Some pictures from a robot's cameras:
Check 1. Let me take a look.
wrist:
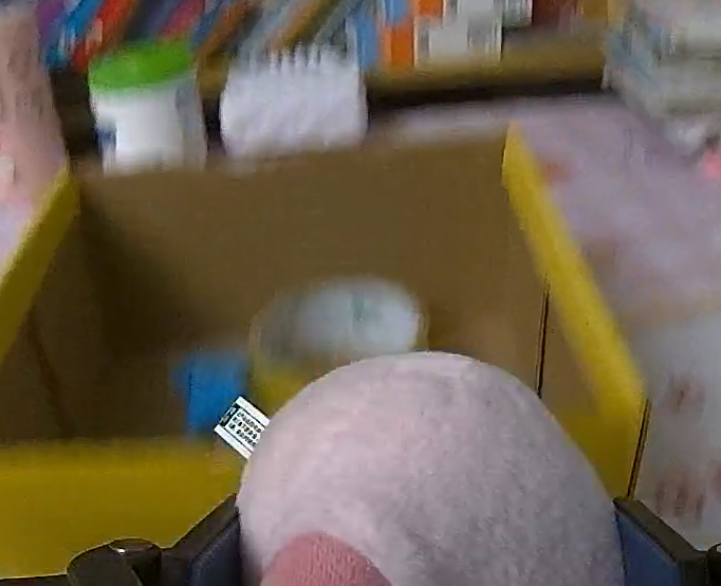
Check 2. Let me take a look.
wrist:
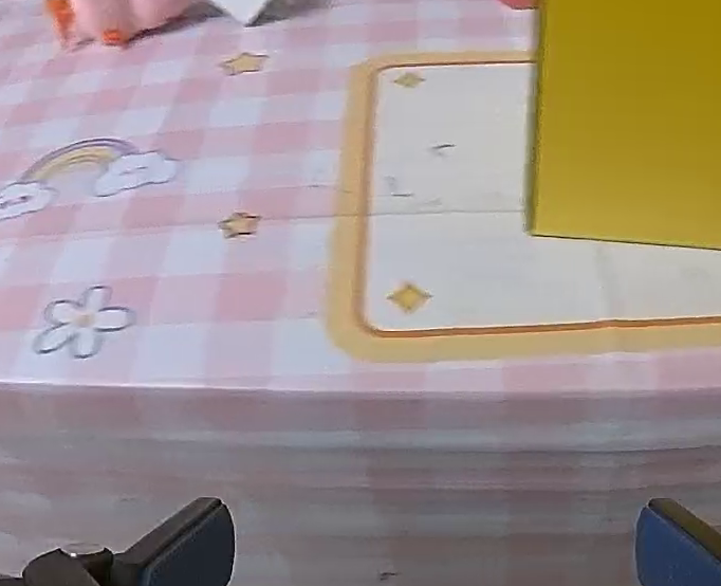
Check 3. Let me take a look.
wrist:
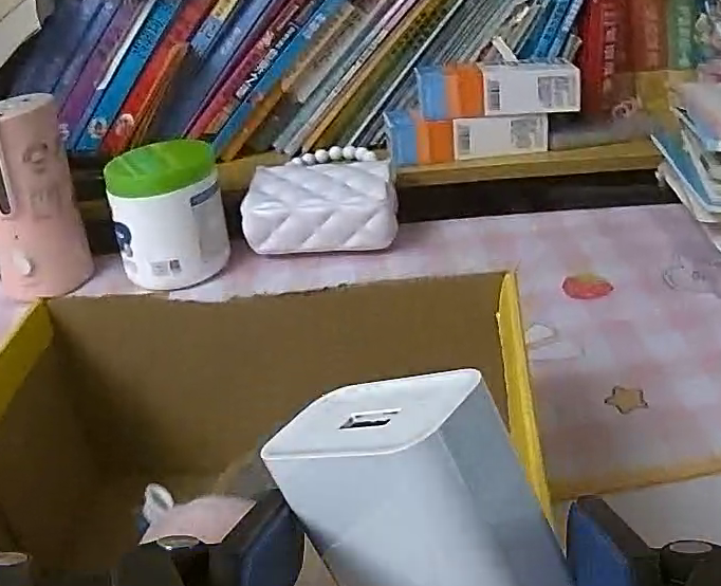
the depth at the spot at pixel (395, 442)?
Approx. 4.5 inches
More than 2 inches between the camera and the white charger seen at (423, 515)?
Yes
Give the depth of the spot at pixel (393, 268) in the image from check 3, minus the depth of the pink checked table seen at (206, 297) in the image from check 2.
12.6 inches
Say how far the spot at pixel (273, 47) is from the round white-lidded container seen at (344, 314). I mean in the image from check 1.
Approx. 16.8 inches
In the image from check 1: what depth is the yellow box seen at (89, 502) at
Approx. 9.0 inches
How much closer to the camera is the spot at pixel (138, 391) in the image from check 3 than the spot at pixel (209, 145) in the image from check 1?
11.1 inches
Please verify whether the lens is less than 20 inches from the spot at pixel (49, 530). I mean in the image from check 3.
Yes
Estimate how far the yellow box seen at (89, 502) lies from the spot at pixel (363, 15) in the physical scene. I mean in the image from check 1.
Approx. 23.9 inches
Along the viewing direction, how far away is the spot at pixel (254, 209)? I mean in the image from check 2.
Approx. 13.1 inches
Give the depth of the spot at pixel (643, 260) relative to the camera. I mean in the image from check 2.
Approx. 11.4 inches
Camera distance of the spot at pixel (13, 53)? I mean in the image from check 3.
Approx. 26.0 inches
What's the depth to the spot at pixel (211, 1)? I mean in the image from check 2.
Approx. 19.3 inches
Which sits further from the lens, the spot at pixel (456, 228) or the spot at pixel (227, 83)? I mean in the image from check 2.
The spot at pixel (227, 83)
